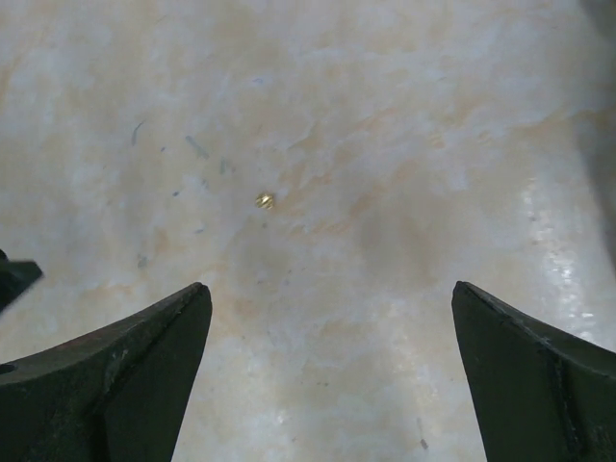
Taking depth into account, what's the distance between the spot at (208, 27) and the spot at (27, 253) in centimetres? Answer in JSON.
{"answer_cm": 25}
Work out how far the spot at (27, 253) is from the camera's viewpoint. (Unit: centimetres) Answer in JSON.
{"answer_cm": 38}
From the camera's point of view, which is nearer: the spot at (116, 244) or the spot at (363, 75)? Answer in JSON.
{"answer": "spot at (363, 75)"}
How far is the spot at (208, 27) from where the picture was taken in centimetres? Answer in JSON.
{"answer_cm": 31}
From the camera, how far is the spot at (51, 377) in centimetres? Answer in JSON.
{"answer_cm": 7}
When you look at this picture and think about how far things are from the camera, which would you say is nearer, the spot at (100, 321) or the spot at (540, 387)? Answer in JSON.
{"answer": "spot at (540, 387)"}
